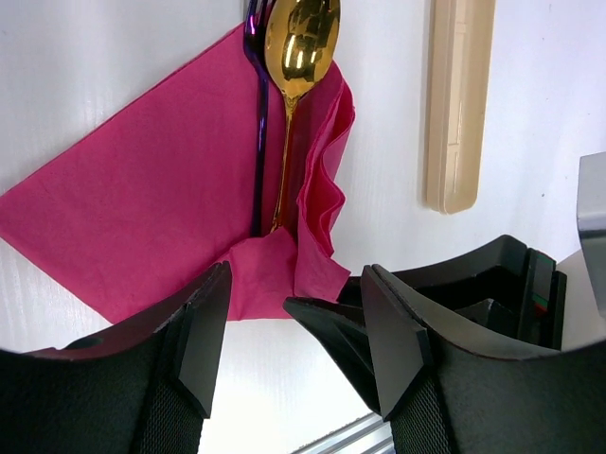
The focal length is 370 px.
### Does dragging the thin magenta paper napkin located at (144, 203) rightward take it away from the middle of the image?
No

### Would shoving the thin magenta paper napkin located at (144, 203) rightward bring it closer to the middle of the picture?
Yes

